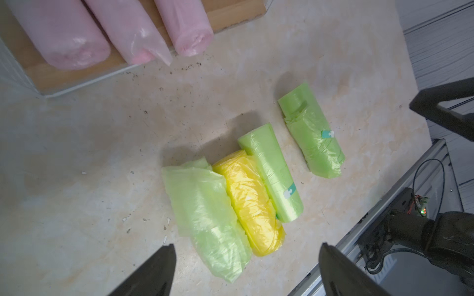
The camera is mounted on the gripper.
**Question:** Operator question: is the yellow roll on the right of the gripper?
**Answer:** yes

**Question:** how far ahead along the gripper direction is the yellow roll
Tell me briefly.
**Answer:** Something like 93 millimeters.

